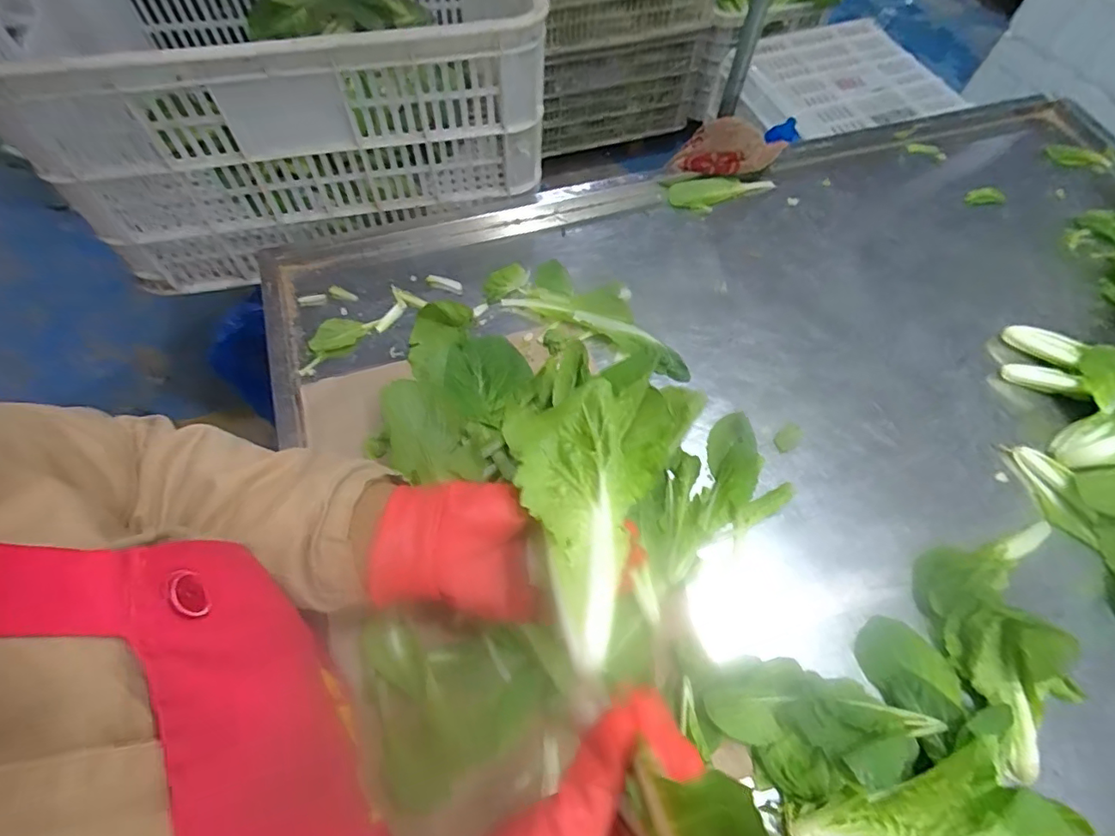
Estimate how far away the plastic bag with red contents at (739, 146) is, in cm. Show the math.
Opposite edges: (667, 171), (795, 119)
Physical span ≈ 17.1 cm
Apparent span = sqrt((795 - 667)^2 + (171 - 119)^2) = 138 px
Focal length ≈ 550 px
Depth = focal length * physical span / apparent span = 550 * 17.1 / 138 = 68.2 cm
